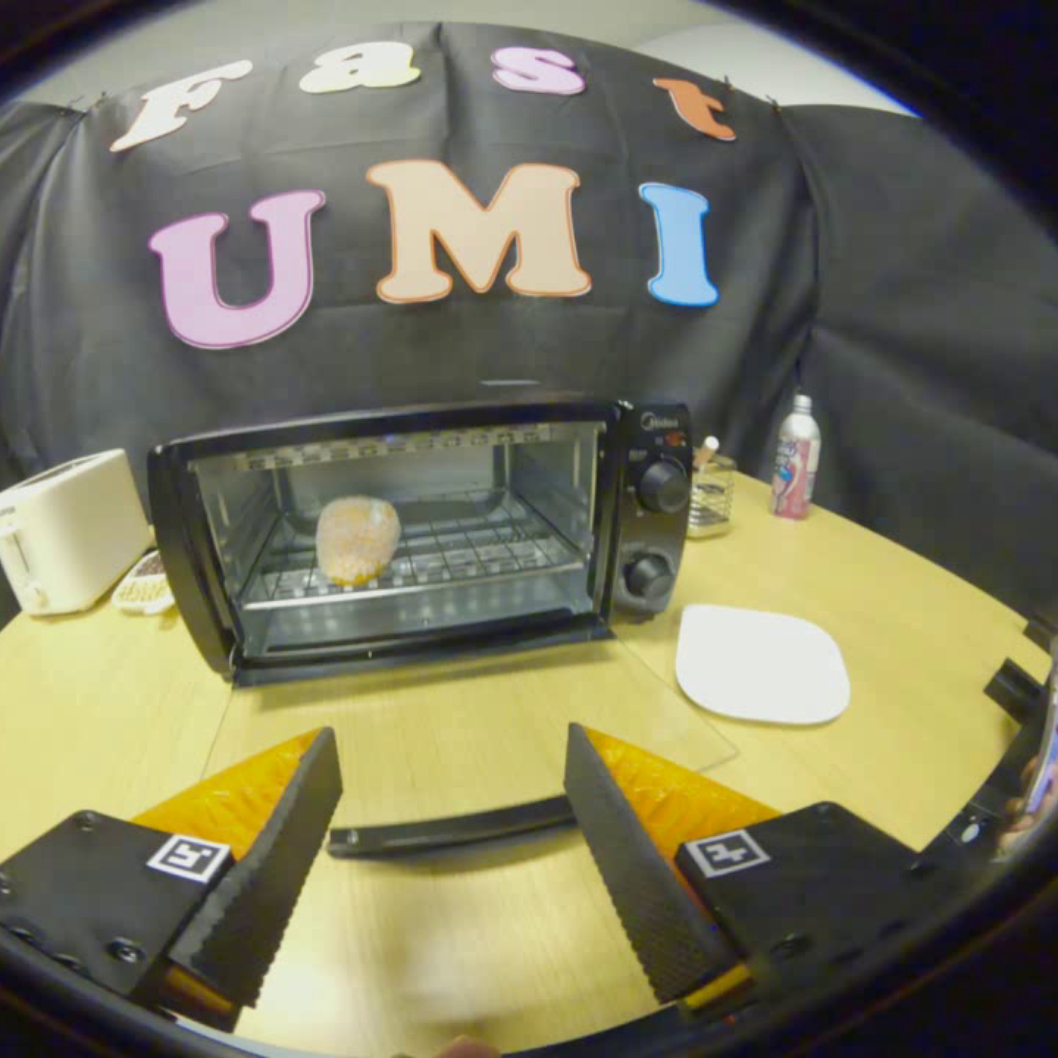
Q1. A vertical partition drawn in the image halfway between the bottle at (795, 457) and the white toaster splits the picture in two. Which part holds the bottle at (795, 457): left or right?
A1. Right.

Q2. If the arm was aimed at the white toaster but stopped at the bottle at (795, 457), on which side of its target did it miss, right or left?
A2. Right.

Q3. To bring the empty white plate at (763, 664) to the middle of the view, should the image content be dragged right or left?
A3. Left.

